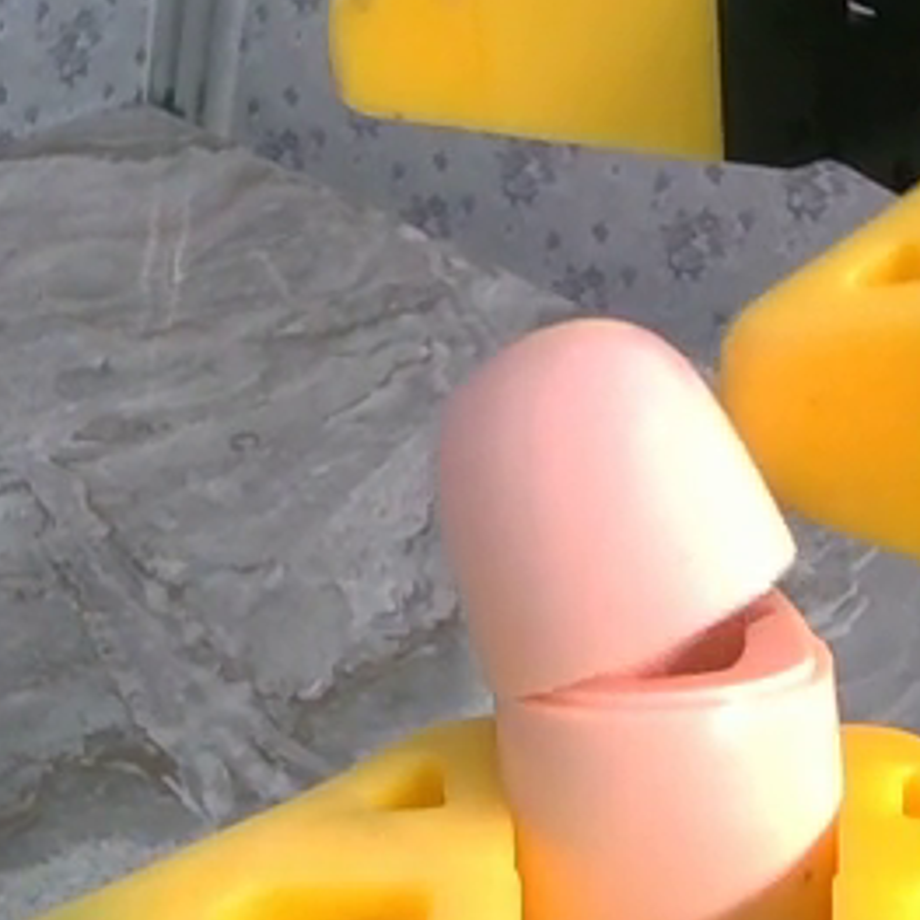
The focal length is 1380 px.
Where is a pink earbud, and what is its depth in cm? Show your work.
Location: (617, 536)
Opposite edges: (498, 744), (835, 686)
Size in the image = √((835 − 498)² + (744 − 686)²) = 342 px
Actual size ≈ 1.9 cm
Depth = focal length × actual size / size in the image = 1380 × 1.9 / 342 = 7.7 cm
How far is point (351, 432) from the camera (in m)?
0.625
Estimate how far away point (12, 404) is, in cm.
57.8
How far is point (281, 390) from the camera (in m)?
0.638
